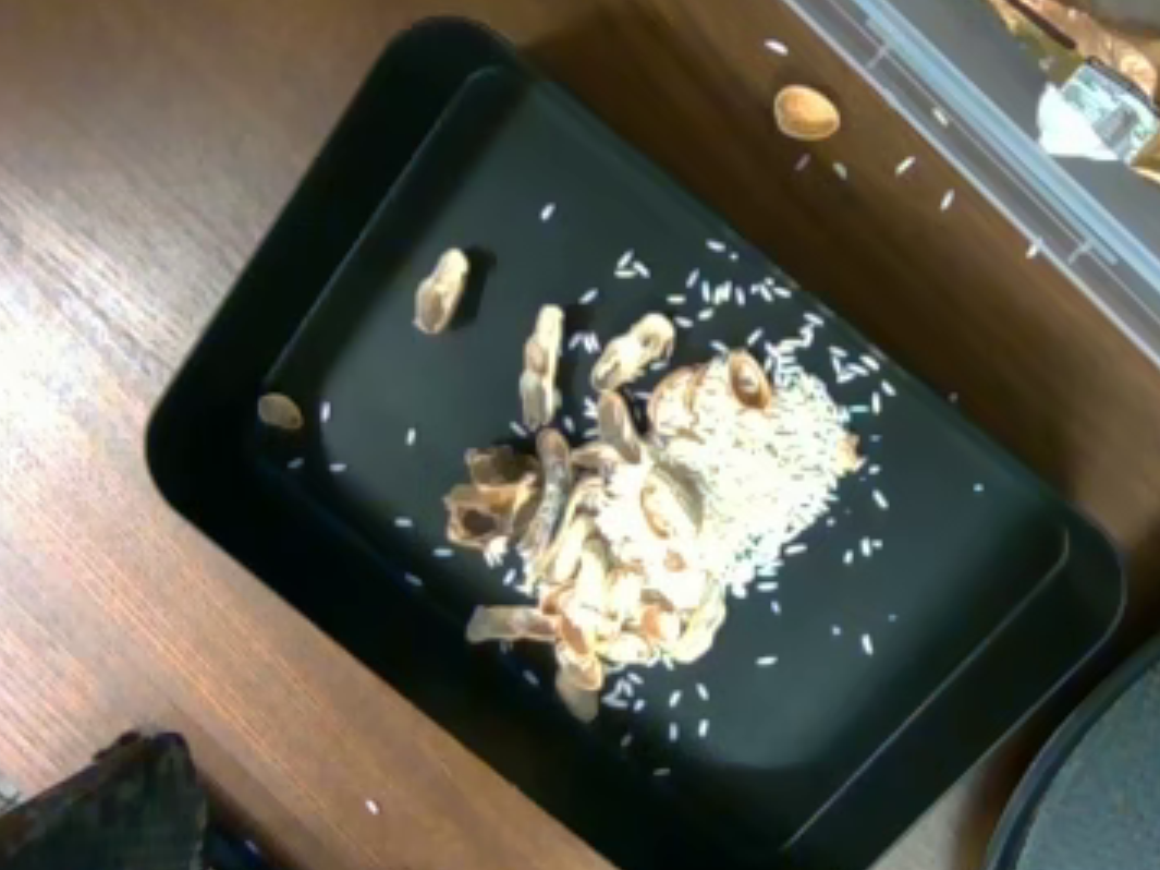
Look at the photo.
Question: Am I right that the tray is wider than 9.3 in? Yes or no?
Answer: no

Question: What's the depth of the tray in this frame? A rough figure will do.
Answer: approx. 15 in

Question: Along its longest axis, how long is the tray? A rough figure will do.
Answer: approx. 11 in

